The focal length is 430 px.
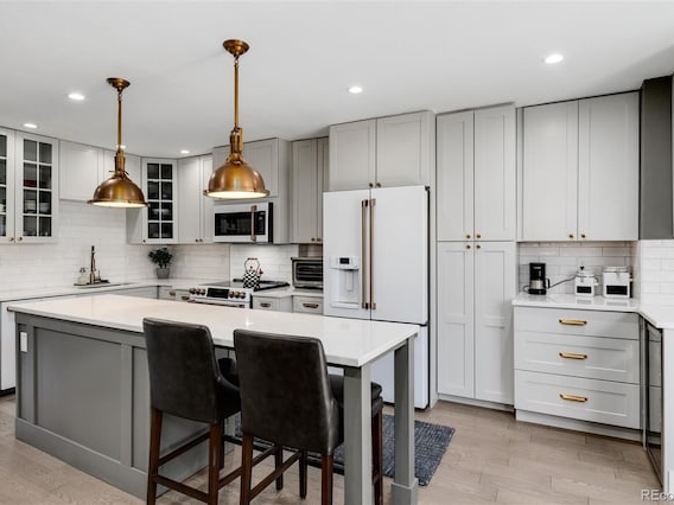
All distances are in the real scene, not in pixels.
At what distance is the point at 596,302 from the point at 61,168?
5209 mm

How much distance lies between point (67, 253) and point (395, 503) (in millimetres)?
4614

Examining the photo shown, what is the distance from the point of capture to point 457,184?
12.0ft

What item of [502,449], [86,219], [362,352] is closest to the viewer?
[362,352]

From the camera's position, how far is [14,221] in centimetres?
422

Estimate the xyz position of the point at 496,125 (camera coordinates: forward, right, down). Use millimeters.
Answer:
(3497, 1289, -1031)

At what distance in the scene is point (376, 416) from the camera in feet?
7.09

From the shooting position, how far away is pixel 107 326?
2.47 m

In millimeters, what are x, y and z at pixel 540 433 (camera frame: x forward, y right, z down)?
(3147, 1480, 1316)

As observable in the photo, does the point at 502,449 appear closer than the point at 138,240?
Yes

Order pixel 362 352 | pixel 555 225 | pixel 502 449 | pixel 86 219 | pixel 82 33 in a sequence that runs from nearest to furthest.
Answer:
pixel 362 352, pixel 82 33, pixel 502 449, pixel 555 225, pixel 86 219

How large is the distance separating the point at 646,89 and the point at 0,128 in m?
5.45

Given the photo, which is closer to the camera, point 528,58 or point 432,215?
point 528,58

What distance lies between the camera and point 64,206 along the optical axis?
502 cm

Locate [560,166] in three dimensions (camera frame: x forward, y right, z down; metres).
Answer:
(3.43, 1.77, -0.68)

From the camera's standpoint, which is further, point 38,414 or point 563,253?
point 563,253

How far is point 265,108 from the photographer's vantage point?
358 cm

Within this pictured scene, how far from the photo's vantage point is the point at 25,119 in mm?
3880

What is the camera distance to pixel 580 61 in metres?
2.68

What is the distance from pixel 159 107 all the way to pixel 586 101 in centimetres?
337

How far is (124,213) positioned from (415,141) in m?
4.02

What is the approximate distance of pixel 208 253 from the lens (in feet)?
18.9

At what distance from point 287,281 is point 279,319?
2.56 m
